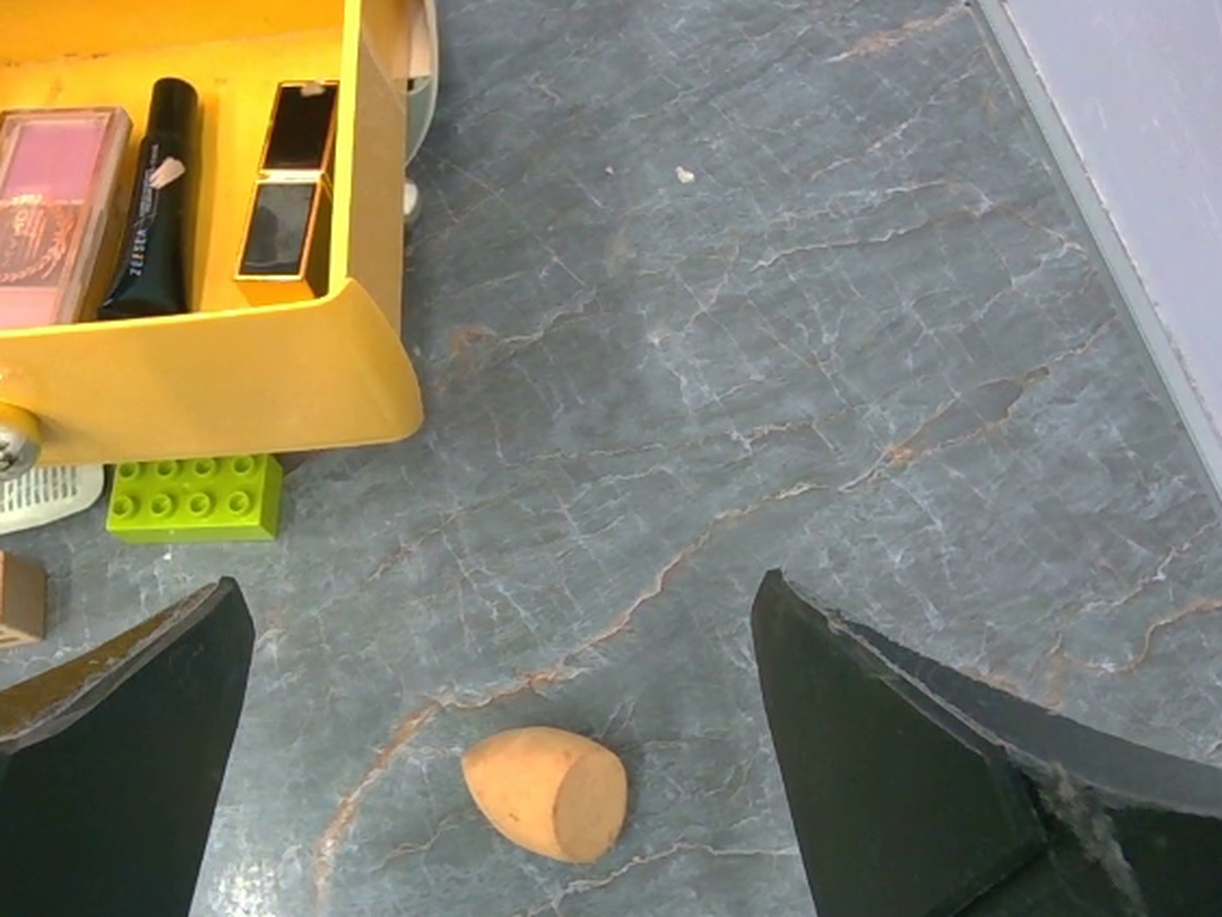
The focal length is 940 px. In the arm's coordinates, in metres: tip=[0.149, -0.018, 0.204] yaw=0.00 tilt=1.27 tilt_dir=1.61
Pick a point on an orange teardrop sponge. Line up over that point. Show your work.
Orange teardrop sponge: pixel (549, 792)
Where the gripper would land: (572, 737)
Error right in the image ≈ -0.007 m
Error up in the image ≈ -0.017 m
Image right, in the arm's axes = (cos(yaw), sin(yaw)) = (cos(0.00), sin(0.00)) = (1.000, 0.000)
Image up, in the arm's axes = (-sin(yaw), cos(yaw)) = (0.000, 1.000)
Move = error right × image right + error up × image up = -0.007 × (1.000, 0.000) + (-0.017) × (0.000, 1.000) = (-0.007, -0.017) m
Target = tip + move = (0.149, -0.018) + (-0.007, -0.017) = (0.142, -0.035) m
Distance to move = √((-0.007)² + (-0.017)²) = 0.018 m
Lined up before moving (within 0.02 m)? 0.018 < 0.02, so yes
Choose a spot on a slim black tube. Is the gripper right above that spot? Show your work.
Slim black tube: pixel (159, 200)
Where the gripper would land: (572, 737)
Error right in the image ≈ -0.123 m
Error up in the image ≈ 0.162 m
Image right, in the arm's axes = (cos(yaw), sin(yaw)) = (cos(0.00), sin(0.00)) = (1.000, 0.000)
Image up, in the arm's axes = (-sin(yaw), cos(yaw)) = (0.000, 1.000)
Move = error right × image right + error up × image up = -0.123 × (1.000, 0.000) + 0.162 × (0.000, 1.000) = (-0.123, 0.162) m
Target = tip + move = (0.149, -0.018) + (-0.123, 0.162) = (0.026, 0.144) m
Distance to move = √((-0.123)² + 0.162²) = 0.203 m
Lined up (within 0.02 m)? 0.203 ≥ 0.02, so no
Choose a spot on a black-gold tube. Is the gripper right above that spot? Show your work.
Black-gold tube: pixel (293, 207)
Where the gripper would land: (572, 737)
Error right in the image ≈ -0.075 m
Error up in the image ≈ 0.150 m
Image right, in the arm's axes = (cos(yaw), sin(yaw)) = (cos(0.00), sin(0.00)) = (1.000, 0.000)
Image up, in the arm's axes = (-sin(yaw), cos(yaw)) = (0.000, 1.000)
Move = error right × image right + error up × image up = -0.075 × (1.000, 0.000) + 0.150 × (0.000, 1.000) = (-0.075, 0.150) m
Target = tip + move = (0.149, -0.018) + (-0.075, 0.150) = (0.074, 0.132) m
Distance to move = √((-0.075)² + 0.150²) = 0.168 m
Lined up (within 0.02 m)? 0.168 ≥ 0.02, so no
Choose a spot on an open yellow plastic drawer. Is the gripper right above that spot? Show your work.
Open yellow plastic drawer: pixel (29, 384)
Where the gripper would land: (572, 737)
Error right in the image ≈ -0.131 m
Error up in the image ≈ 0.078 m
Image right, in the arm's axes = (cos(yaw), sin(yaw)) = (cos(0.00), sin(0.00)) = (1.000, 0.000)
Image up, in the arm's axes = (-sin(yaw), cos(yaw)) = (0.000, 1.000)
Move = error right × image right + error up × image up = -0.131 × (1.000, 0.000) + 0.078 × (0.000, 1.000) = (-0.131, 0.078) m
Target = tip + move = (0.149, -0.018) + (-0.131, 0.078) = (0.018, 0.060) m
Distance to move = √((-0.131)² + 0.078²) = 0.152 m
Lined up (within 0.02 m)? 0.152 ≥ 0.02, so no
